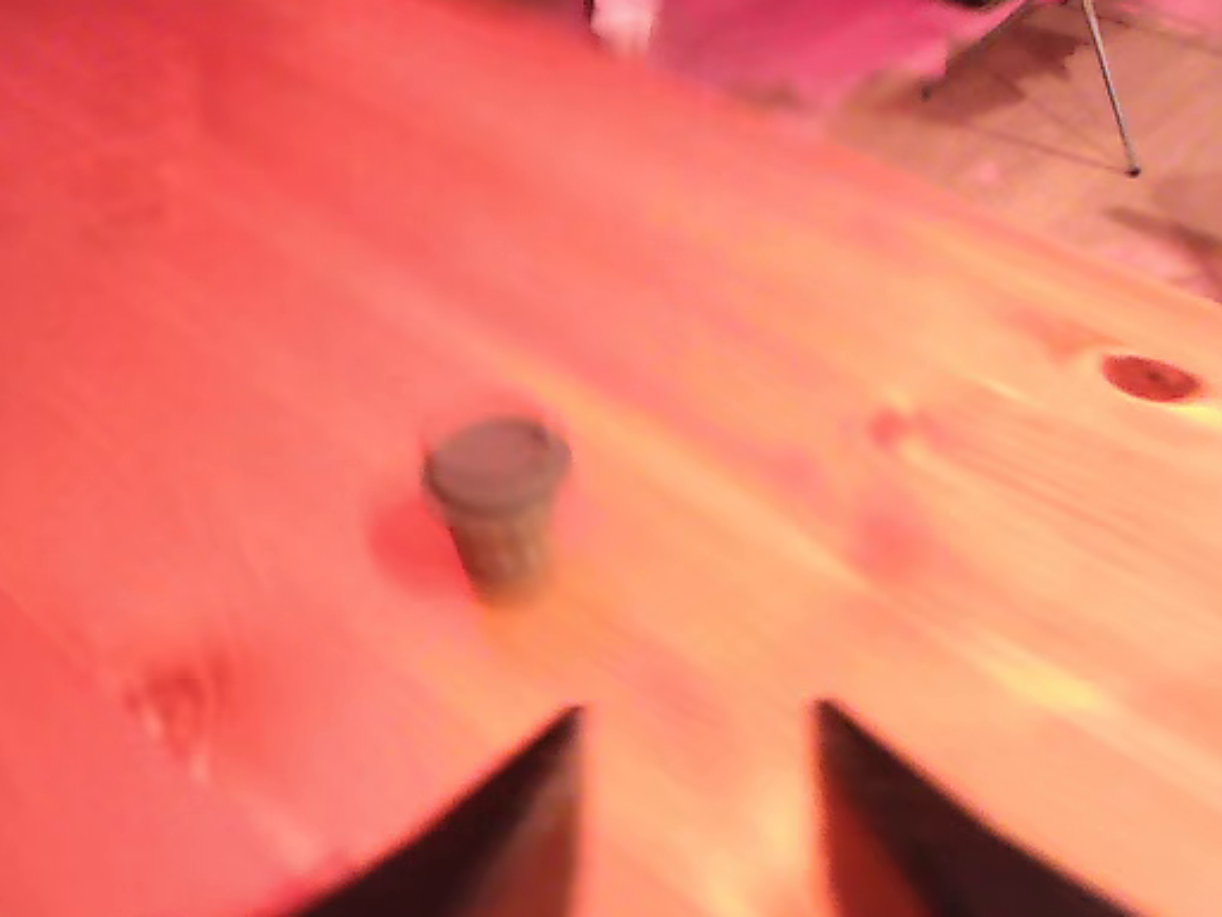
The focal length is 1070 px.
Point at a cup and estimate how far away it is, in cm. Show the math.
Location: (494, 475)
Edges: (450, 530), (563, 477)
Size in pixels = sqrt((563 - 450)^2 + (530 - 477)^2) = 125 px
Real size: about 3.0 cm
Distance from the camera = focal length * real size / size in pixels = 1070 * 3.0 / 125 = 25.7 cm
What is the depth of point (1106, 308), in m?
0.353
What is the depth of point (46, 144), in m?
0.408
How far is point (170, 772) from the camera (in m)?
0.232
